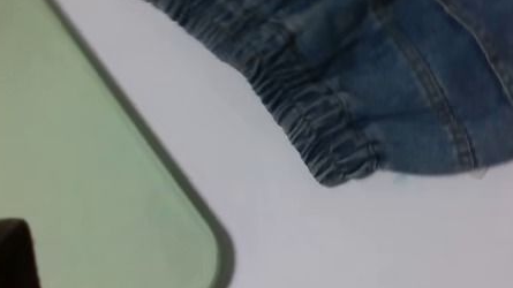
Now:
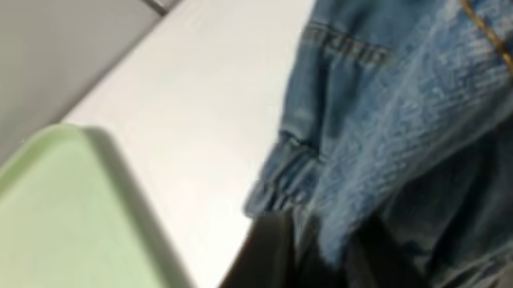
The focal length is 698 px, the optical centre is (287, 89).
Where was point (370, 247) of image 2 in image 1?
on the gripper
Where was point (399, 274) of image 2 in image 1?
on the gripper
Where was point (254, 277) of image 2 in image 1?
on the gripper
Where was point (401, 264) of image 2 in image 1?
on the gripper
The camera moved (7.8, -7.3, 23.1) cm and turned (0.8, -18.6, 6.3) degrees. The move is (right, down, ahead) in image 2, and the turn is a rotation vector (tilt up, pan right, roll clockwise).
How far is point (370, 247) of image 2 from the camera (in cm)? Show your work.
Match in image 1: it moves with the camera, so can't triangulate
Estimated depth ≈ 10.4 cm
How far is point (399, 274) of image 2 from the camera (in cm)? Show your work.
Match in image 1: it moves with the camera, so can't triangulate
Estimated depth ≈ 9.6 cm
